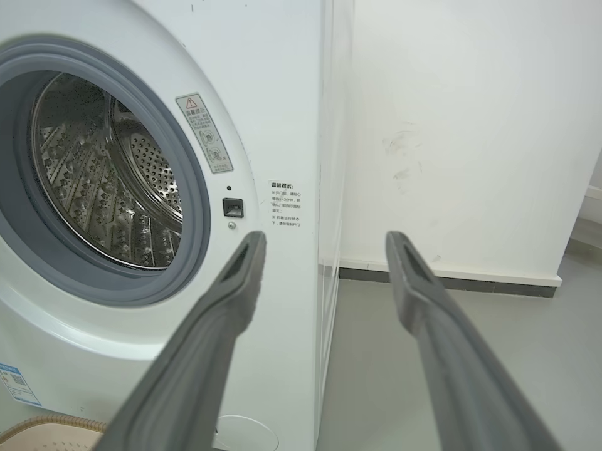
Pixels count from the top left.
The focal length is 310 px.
how far past the spot at pixel (88, 41) is the spot at pixel (592, 277), depth-wise
Reply in plain English.
=> 70.3 centimetres farther.
how far past the spot at pixel (218, 128) is the spot at pixel (54, 171), depth-wise
Reply in plain English.
=> 21.8 centimetres farther.
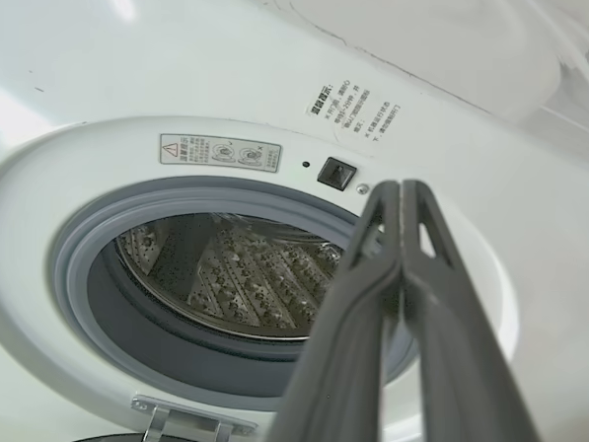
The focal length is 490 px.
how far past the spot at pixel (419, 164) is the spot at pixel (294, 192), depth-wise
Reply in plain English.
=> 6.5 centimetres farther.
how far past the spot at pixel (424, 80) is the spot at pixel (529, 220), depth-wise
Reply in plain English.
=> 5.3 centimetres farther.
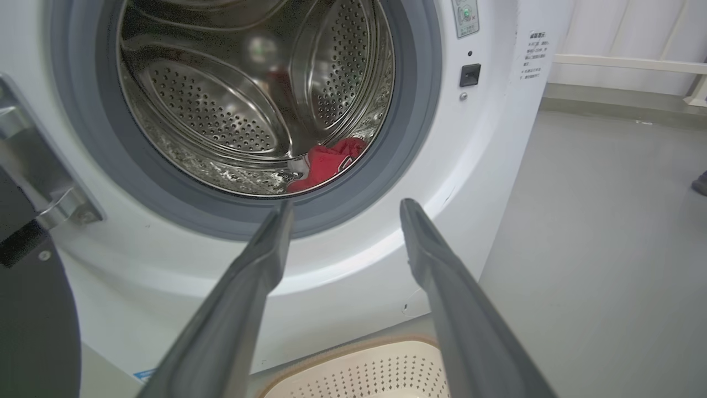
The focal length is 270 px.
how far past the spot at pixel (115, 190) is the spot at pixel (361, 71), depth-wise
Reply in plain English.
=> 39.4 centimetres farther.
